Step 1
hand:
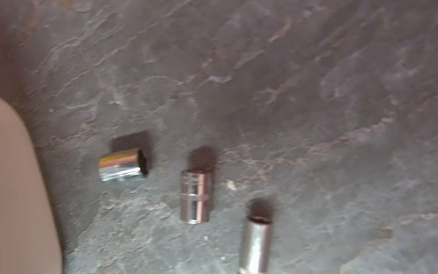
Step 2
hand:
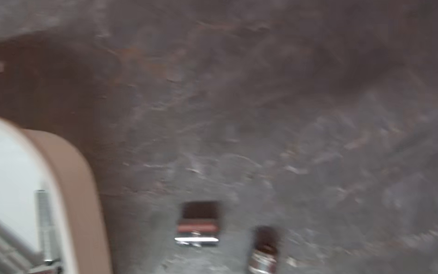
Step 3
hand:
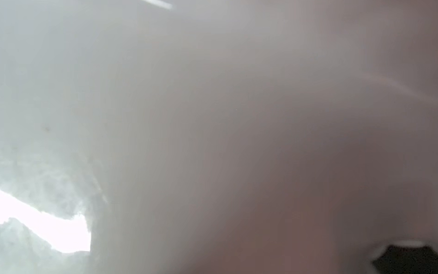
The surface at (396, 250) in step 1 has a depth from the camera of 16.4 cm.
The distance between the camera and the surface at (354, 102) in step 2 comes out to 19.6 cm.
